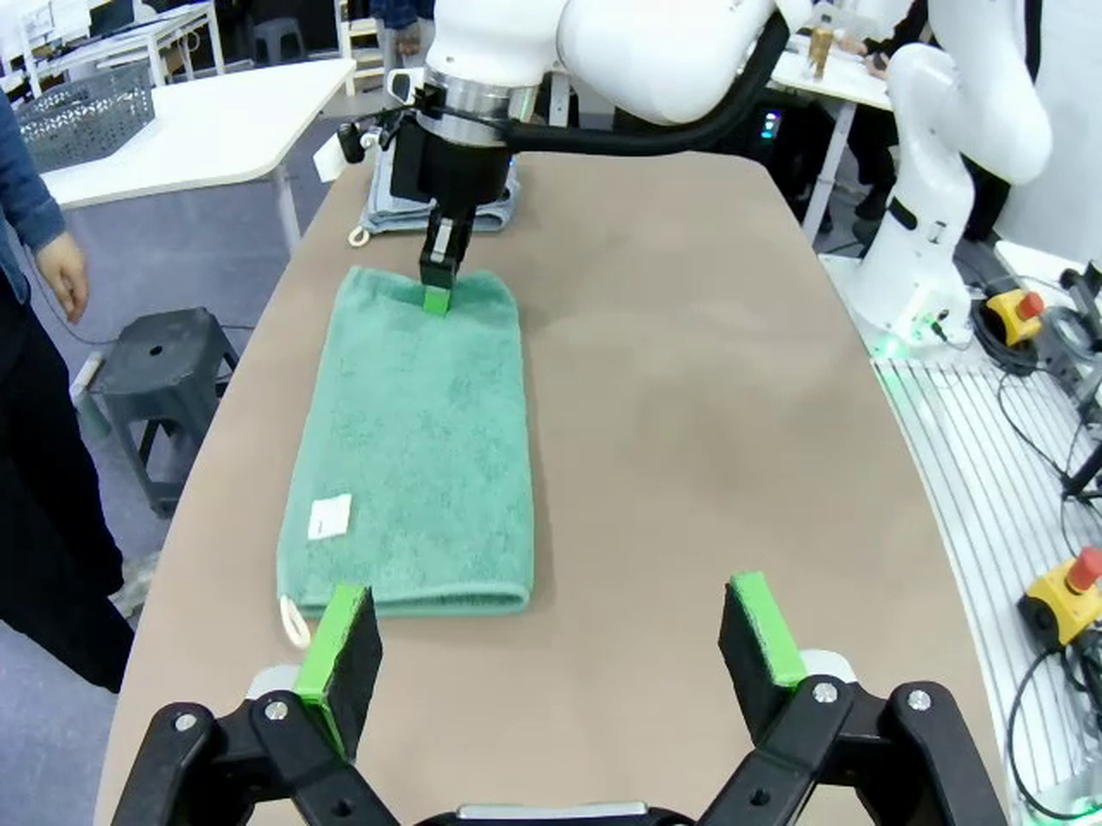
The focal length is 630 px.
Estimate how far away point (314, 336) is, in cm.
54.6
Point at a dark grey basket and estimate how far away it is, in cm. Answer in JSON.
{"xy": [81, 119], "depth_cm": 84.1}
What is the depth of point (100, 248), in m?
2.25
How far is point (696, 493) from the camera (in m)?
0.45
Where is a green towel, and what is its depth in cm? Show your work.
Location: (415, 431)
Opposite edges: (302, 442), (527, 442)
Size in pixels = 527 - 302 = 225 px
Actual size ≈ 17.1 cm
Distance from the camera = focal length * actual size / size in pixels = 630 * 17.1 / 225 = 47.9 cm
